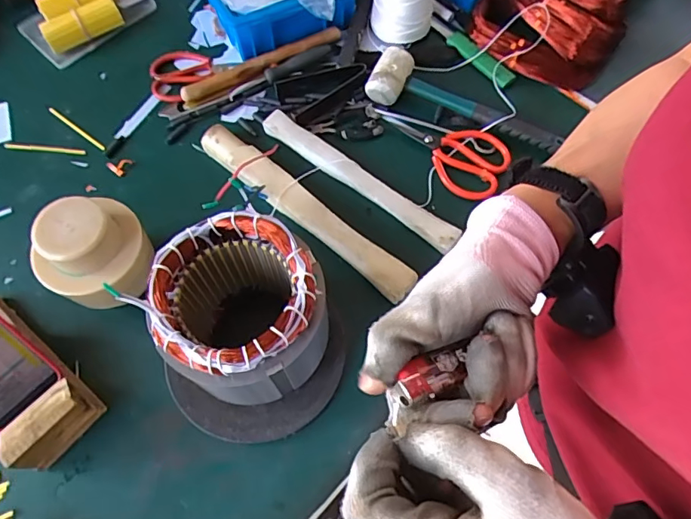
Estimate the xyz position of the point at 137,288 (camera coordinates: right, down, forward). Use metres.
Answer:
(-0.232, 0.032, 0.562)

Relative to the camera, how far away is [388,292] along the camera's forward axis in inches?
22.80

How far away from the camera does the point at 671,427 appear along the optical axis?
187mm

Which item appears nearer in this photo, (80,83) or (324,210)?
(324,210)

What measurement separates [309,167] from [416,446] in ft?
1.563

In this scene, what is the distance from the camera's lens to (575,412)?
0.996ft

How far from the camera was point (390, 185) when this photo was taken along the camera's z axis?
2.111 ft

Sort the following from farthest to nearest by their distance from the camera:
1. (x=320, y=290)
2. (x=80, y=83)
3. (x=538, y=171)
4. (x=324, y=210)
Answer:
(x=80, y=83), (x=324, y=210), (x=320, y=290), (x=538, y=171)

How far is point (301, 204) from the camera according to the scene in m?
0.612

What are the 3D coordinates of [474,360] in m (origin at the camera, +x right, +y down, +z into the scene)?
(0.064, 0.050, 0.248)

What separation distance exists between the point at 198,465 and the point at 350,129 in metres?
0.452

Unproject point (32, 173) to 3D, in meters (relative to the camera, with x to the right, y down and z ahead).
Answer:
(-0.399, -0.110, 0.643)

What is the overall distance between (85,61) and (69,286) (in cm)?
37.0

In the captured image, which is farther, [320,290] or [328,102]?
[328,102]

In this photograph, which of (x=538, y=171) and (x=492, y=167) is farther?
(x=492, y=167)

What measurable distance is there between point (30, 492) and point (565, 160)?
578 mm

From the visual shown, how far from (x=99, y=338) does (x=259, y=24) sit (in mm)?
439

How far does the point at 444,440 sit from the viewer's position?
0.214 m

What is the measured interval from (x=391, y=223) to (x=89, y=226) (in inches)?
13.14

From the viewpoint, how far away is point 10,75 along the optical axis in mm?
684

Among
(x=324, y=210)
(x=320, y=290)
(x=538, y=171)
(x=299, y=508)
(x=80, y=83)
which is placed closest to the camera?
(x=538, y=171)

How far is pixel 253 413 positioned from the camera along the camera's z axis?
0.533m

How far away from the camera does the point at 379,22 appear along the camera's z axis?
0.727m
